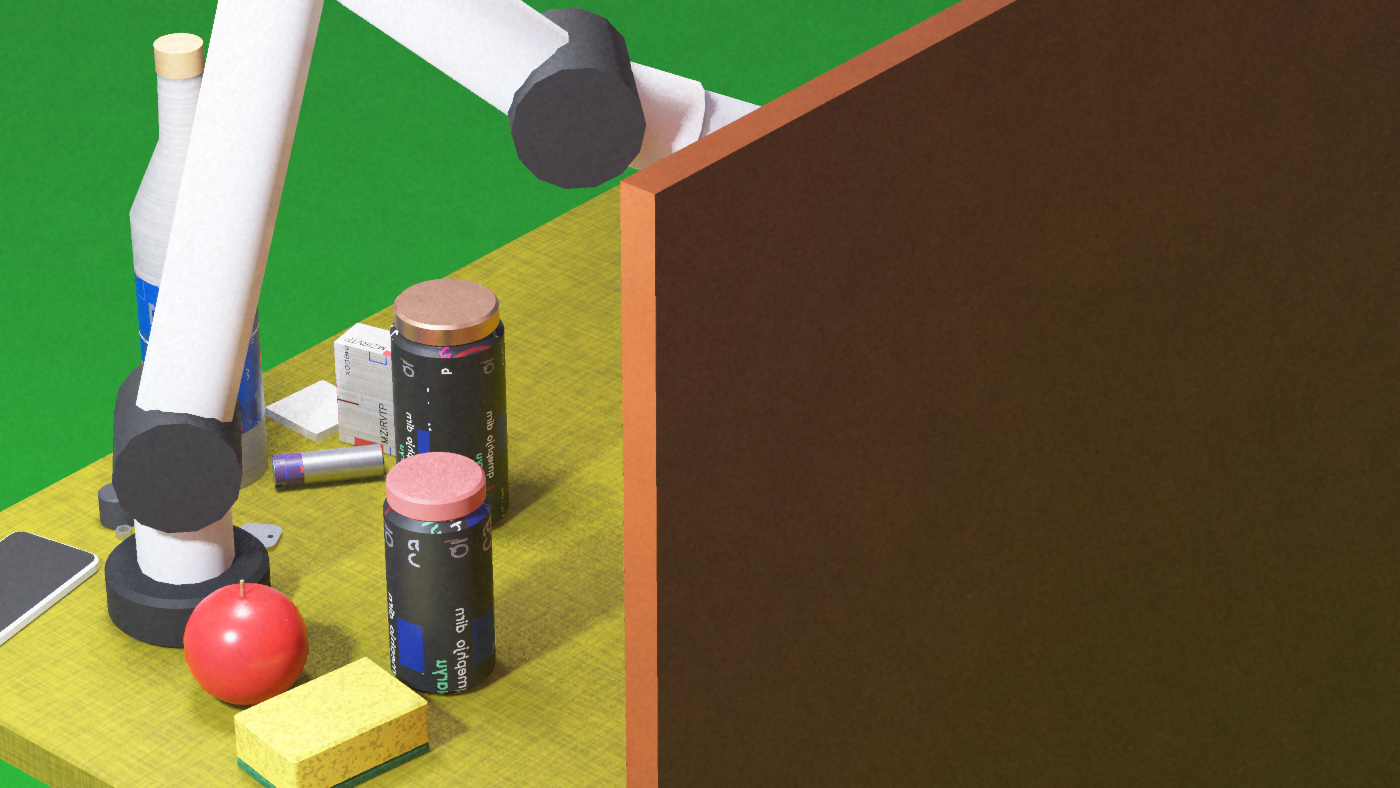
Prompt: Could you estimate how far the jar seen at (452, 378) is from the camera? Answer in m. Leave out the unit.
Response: 2.32

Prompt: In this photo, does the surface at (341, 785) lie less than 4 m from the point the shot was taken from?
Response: Yes.

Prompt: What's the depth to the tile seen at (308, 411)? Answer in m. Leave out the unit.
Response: 2.50

